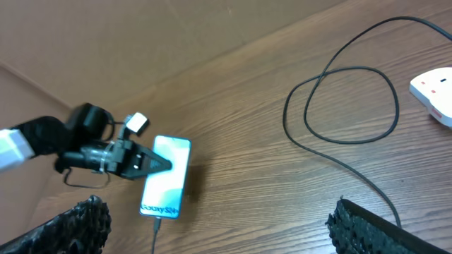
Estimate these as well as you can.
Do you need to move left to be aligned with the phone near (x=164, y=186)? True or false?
True

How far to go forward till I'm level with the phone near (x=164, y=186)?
0.287 m in the pointing direction.

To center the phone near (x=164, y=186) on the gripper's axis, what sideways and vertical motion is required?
Go 0.119 m to the left and 0.224 m down.

